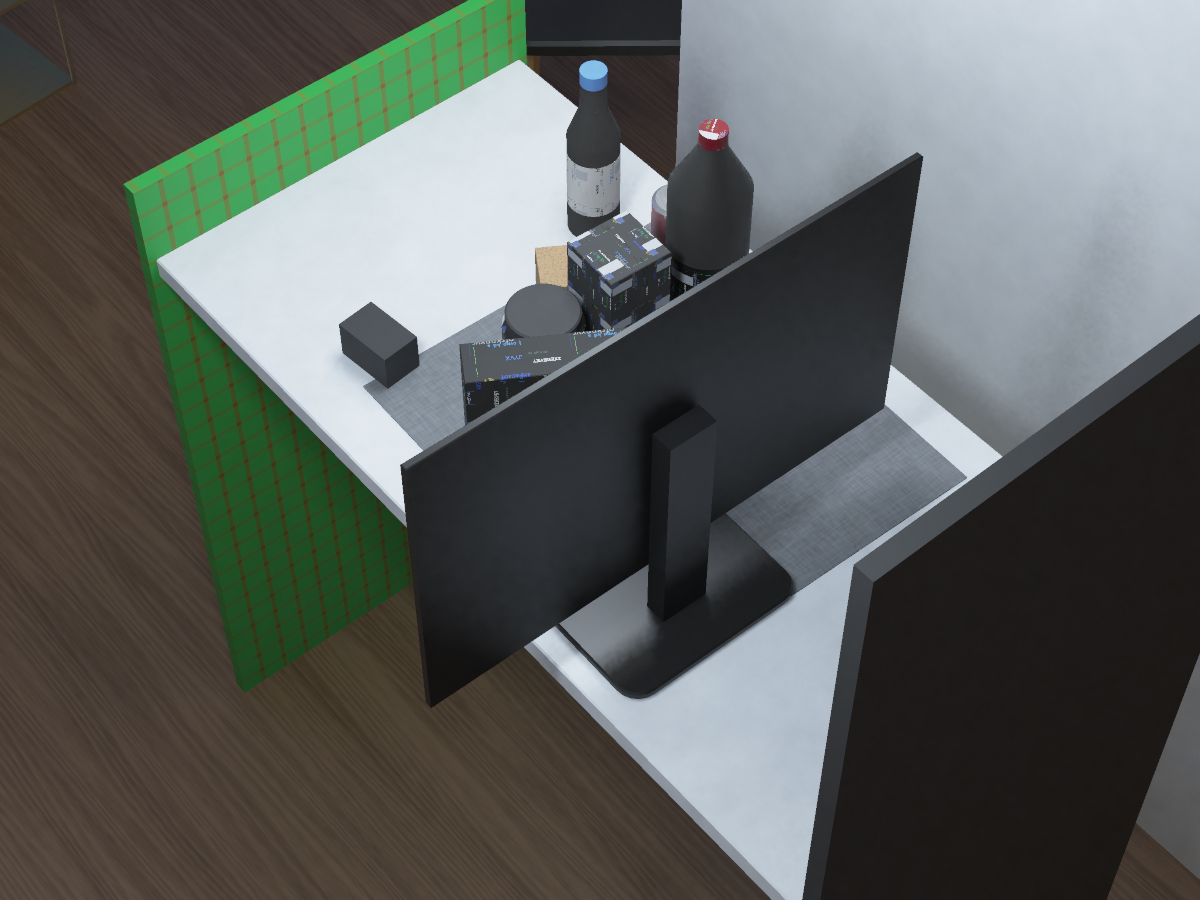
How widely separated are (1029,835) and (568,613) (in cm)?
54.3

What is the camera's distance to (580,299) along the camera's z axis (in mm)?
2320

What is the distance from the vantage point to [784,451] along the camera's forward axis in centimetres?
221.2

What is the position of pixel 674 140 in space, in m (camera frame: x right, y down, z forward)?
(0.131, -0.543, 3.946)

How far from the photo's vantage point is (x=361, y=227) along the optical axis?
256.9 centimetres

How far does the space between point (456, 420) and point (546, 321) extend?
0.176 metres

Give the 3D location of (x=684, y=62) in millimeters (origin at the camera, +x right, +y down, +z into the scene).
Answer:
(113, -518, 3005)

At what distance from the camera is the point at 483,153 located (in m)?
2.646

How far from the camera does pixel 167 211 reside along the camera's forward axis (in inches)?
98.42

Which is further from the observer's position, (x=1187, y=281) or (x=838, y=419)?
(x=1187, y=281)

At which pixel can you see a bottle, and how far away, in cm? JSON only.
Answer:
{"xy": [592, 154], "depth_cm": 245.0}

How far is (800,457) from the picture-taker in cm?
224.4

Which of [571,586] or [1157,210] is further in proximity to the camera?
[1157,210]

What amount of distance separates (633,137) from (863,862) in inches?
86.21

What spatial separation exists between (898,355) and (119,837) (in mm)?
1246

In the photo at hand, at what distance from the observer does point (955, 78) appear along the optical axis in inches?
101.05

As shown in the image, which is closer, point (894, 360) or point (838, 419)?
point (838, 419)

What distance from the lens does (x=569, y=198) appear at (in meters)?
2.525

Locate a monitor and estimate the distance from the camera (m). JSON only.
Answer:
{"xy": [658, 460], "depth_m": 2.034}
